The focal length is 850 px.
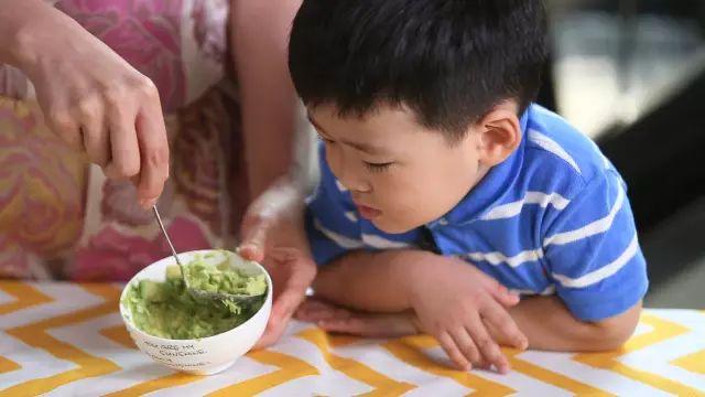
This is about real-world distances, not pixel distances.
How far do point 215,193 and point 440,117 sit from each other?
1.26ft

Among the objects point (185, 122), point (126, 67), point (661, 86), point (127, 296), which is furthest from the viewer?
point (661, 86)

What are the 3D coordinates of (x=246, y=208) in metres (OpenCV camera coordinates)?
(-0.14, 0.01, 1.10)

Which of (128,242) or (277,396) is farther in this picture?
(128,242)

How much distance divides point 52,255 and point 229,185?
23 cm

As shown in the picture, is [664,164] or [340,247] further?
[664,164]

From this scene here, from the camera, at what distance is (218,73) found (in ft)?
3.42

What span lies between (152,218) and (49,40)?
33 centimetres

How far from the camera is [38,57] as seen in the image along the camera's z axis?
760 millimetres

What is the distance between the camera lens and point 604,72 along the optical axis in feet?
7.05

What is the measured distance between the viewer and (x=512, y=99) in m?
0.82

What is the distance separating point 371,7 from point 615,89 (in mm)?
1455

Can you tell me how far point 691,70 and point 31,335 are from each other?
1.65 m

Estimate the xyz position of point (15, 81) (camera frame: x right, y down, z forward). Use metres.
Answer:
(-0.40, -0.14, 1.00)

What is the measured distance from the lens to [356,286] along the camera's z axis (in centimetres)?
101

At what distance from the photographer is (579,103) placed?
199cm

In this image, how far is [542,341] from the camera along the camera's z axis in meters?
0.94

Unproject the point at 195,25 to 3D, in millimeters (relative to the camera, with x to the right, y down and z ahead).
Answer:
(-189, -208, 1025)

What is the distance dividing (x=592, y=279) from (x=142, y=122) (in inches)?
19.2

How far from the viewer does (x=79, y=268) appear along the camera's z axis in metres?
1.05

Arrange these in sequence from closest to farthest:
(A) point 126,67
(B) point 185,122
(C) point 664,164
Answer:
(A) point 126,67 → (B) point 185,122 → (C) point 664,164

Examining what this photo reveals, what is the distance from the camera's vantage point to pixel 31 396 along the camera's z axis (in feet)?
2.78

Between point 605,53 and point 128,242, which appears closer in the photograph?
point 128,242
